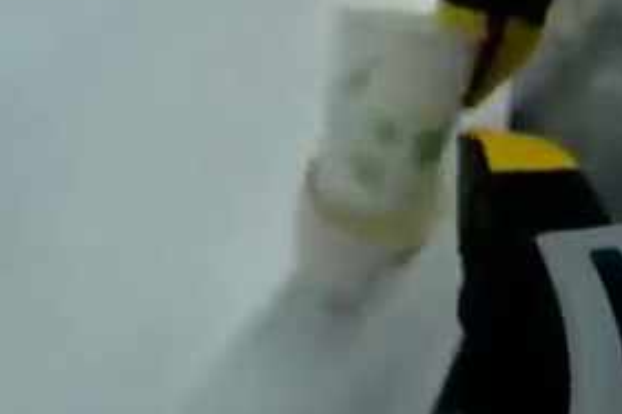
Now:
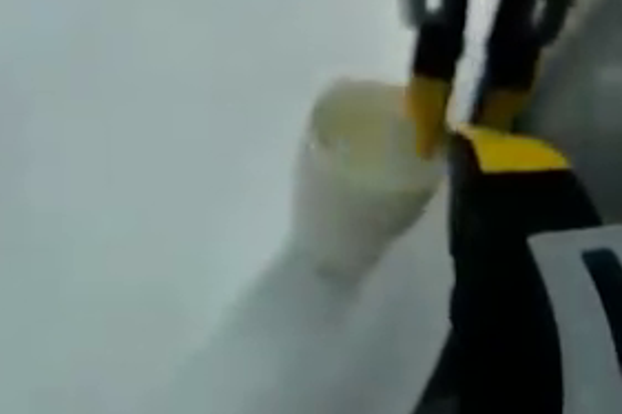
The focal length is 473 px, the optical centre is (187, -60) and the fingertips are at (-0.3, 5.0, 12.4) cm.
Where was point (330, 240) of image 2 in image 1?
[336, 271]
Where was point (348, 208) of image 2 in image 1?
[354, 237]
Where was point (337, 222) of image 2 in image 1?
[343, 252]
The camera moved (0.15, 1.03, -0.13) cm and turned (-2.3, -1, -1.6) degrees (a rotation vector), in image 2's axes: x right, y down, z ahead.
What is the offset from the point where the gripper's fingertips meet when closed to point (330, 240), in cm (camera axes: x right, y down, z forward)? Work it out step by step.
In image 1: (336, 271)
Lens distortion: too large to triangulate
Depth by eye ≈ 19.0 cm
Right of the camera ≈ 7.0 cm
Down from the camera ≈ 14.6 cm
From the fingertips = (right, down, depth) - fingertips = (7.0, 14.6, 19.0) - (-0.3, 5.0, 12.4) = (7.3, 9.6, 6.6) cm
If I closed now, would that point be between the fingertips? no
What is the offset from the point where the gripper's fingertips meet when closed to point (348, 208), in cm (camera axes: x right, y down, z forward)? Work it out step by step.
In image 1: (354, 237)
Lens distortion: too large to triangulate
Depth by eye ≈ 17.4 cm
Right of the camera ≈ 7.0 cm
Down from the camera ≈ 11.7 cm
From the fingertips = (right, down, depth) - fingertips = (7.0, 11.7, 17.4) - (-0.3, 5.0, 12.4) = (7.3, 6.7, 5.0) cm
If I closed now, would that point be between the fingertips? no
